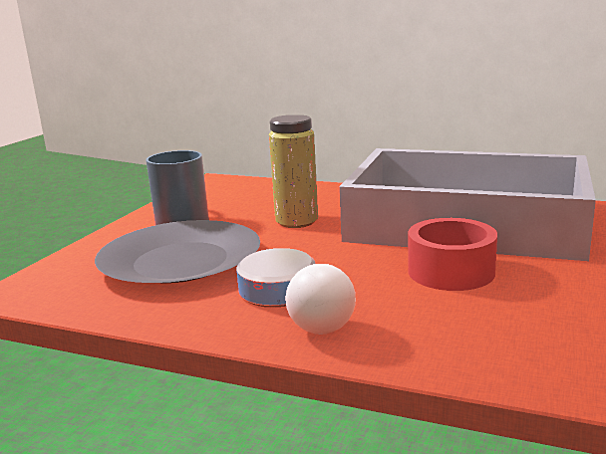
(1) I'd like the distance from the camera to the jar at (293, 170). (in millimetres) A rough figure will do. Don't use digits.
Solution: eight hundred sixty-five millimetres
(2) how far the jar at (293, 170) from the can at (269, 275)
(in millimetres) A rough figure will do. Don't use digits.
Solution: two hundred twenty-nine millimetres
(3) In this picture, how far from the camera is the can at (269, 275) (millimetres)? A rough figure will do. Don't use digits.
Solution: six hundred seventy-five millimetres
